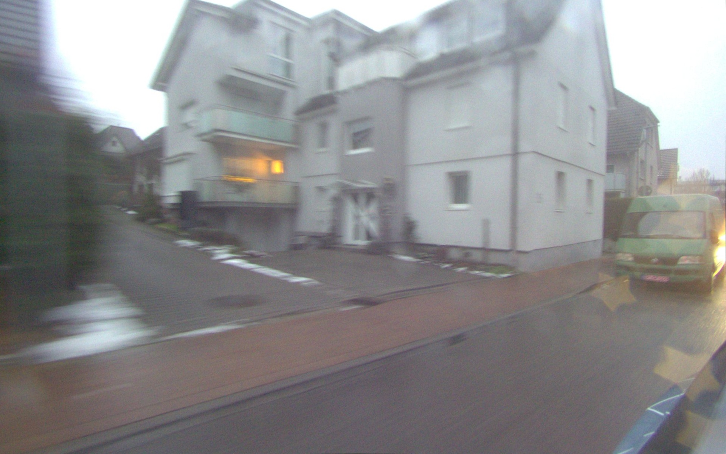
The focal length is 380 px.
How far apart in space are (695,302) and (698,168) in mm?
86203

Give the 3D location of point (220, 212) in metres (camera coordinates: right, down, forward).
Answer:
(-6.15, -0.46, 16.78)

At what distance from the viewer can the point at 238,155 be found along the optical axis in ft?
58.4

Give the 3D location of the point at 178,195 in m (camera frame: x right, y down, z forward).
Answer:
(-8.31, -1.20, 17.38)

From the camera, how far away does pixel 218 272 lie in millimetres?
8612

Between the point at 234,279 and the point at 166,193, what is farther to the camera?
the point at 166,193

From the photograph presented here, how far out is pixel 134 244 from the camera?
1235 cm

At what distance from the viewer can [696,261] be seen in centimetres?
865

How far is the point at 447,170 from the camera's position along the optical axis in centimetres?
1273

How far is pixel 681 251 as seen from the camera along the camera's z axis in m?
8.83

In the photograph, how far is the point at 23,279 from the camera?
13.1 feet

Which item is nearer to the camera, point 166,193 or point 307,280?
point 307,280

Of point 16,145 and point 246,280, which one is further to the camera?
point 246,280

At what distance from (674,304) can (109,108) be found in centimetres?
1178

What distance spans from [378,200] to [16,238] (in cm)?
1064

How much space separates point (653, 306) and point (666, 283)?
0.61m

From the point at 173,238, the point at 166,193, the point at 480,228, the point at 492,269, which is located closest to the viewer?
the point at 492,269

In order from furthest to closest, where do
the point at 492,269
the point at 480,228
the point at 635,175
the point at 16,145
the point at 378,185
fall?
the point at 635,175, the point at 378,185, the point at 480,228, the point at 492,269, the point at 16,145

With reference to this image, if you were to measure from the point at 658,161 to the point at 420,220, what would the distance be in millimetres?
27764

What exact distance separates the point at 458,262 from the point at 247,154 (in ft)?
38.1

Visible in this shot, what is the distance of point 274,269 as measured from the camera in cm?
948

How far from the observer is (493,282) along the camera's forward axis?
9.04m

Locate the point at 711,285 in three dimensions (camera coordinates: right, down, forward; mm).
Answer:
(8257, 1411, 8779)
